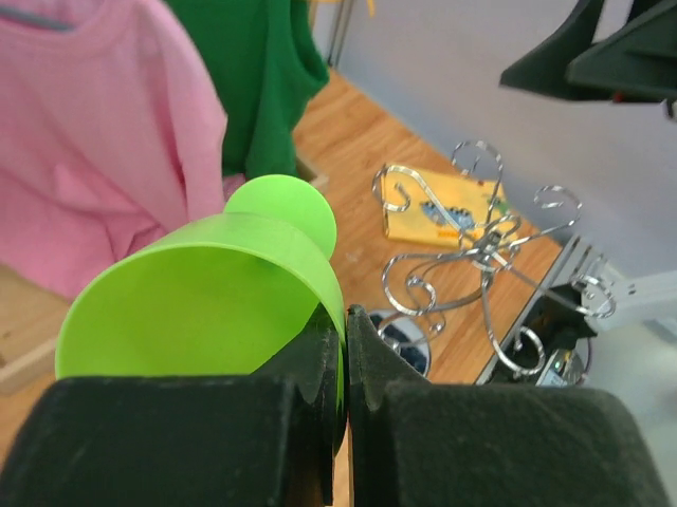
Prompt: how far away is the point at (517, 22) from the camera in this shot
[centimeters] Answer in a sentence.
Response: The depth is 74.9 cm.

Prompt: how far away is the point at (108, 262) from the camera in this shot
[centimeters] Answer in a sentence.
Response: The depth is 60.2 cm.

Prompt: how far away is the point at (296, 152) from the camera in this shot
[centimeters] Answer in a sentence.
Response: The depth is 77.8 cm.

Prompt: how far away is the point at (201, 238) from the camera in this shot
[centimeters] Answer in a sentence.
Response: The depth is 10.9 cm.

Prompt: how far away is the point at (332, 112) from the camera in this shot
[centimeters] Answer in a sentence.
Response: The depth is 94.0 cm.

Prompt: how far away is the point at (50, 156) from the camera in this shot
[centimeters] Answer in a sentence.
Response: The depth is 49.2 cm.

